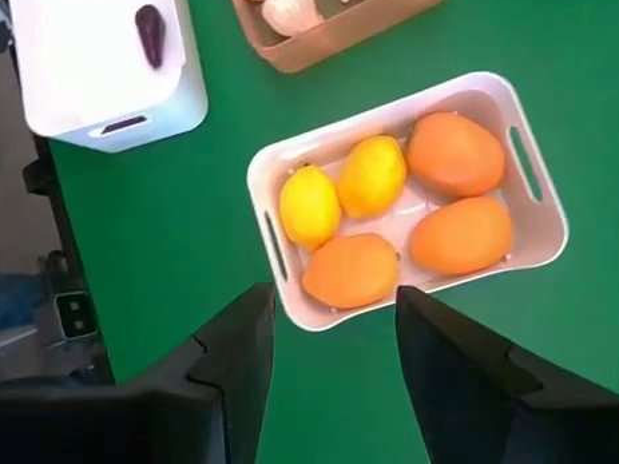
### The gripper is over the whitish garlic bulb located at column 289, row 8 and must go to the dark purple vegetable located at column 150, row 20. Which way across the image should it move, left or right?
Left

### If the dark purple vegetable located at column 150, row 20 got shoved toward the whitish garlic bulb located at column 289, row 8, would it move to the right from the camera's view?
Yes

